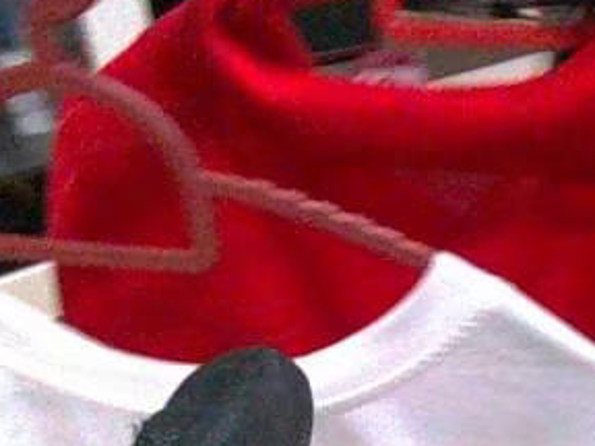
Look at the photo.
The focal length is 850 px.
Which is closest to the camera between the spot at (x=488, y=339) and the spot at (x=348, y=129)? spot at (x=488, y=339)
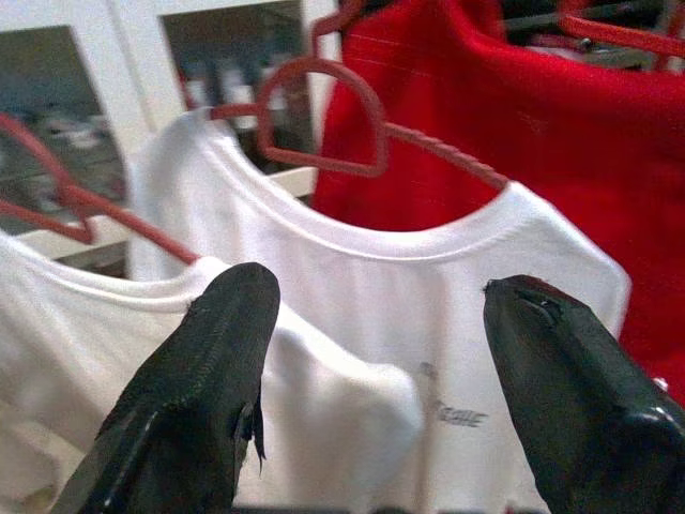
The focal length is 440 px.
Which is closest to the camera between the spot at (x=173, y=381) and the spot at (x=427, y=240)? spot at (x=173, y=381)
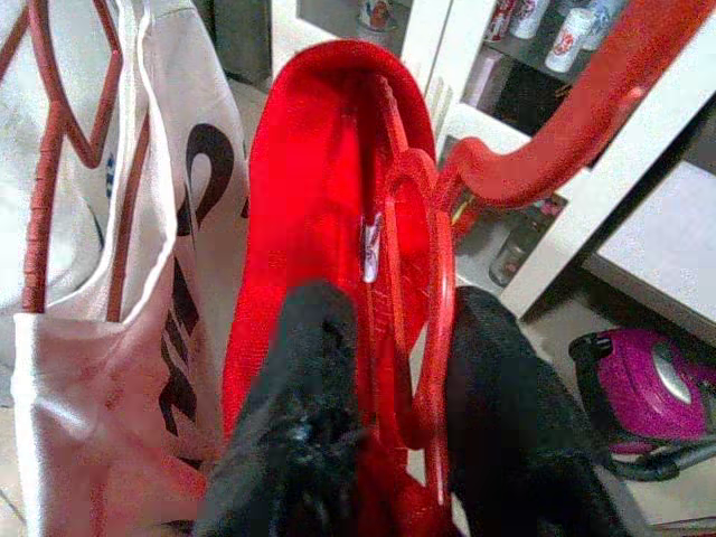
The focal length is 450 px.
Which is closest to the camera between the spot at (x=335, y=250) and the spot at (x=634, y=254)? spot at (x=335, y=250)
